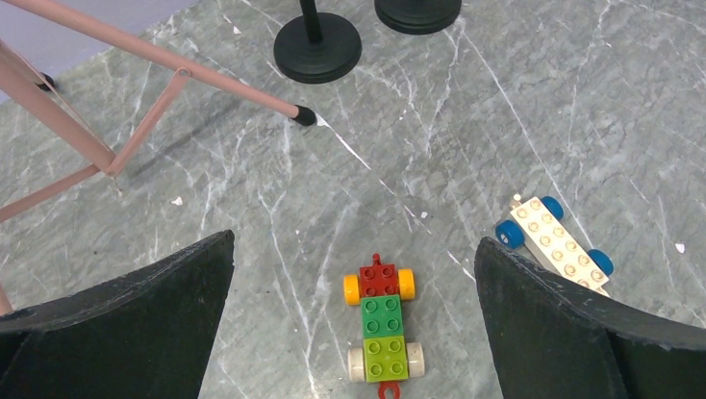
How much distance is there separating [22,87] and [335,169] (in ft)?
0.88

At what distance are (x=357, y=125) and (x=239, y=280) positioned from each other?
0.685ft

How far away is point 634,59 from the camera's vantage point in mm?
482

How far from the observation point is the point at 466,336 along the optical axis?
0.36 meters

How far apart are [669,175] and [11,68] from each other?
59.0cm

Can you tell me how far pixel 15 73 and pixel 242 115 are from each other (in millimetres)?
215

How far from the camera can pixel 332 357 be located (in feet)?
1.20

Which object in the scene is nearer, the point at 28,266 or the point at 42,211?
the point at 28,266

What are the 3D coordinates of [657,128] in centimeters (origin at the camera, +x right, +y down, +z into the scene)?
(33.5, -7.8, 43.8)

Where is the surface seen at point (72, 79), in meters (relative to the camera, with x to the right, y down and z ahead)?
(-0.359, -0.154, 0.541)

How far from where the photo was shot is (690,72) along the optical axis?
46.7 cm

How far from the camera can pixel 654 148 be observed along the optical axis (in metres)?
0.43

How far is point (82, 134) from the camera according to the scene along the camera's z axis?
38.0 cm

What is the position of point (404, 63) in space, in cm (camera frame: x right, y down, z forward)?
(6.4, -16.7, 50.7)

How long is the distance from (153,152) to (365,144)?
0.790ft

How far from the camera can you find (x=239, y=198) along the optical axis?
44.3cm

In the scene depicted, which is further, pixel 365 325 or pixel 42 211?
pixel 42 211

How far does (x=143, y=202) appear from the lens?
1.479 feet

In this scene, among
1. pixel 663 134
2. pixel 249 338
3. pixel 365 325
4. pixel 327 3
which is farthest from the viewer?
pixel 327 3

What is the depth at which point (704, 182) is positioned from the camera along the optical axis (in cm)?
40.6

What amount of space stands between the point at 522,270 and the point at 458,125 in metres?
0.38

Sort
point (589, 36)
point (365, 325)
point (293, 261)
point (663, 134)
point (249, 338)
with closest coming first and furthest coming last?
point (365, 325)
point (249, 338)
point (293, 261)
point (663, 134)
point (589, 36)

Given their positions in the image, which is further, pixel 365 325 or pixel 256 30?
pixel 256 30
